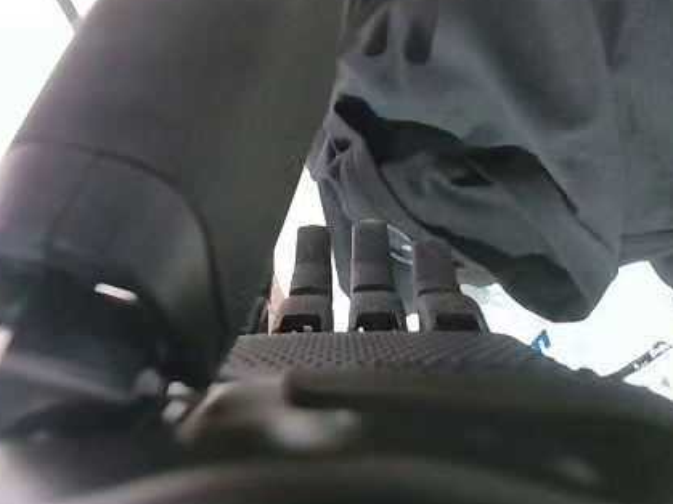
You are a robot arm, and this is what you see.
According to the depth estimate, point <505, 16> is 9 inches from the camera.
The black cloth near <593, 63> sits 8 inches from the camera.
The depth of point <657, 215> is 10 inches.
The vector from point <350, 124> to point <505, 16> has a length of 4 inches.
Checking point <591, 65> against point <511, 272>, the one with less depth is point <591, 65>.
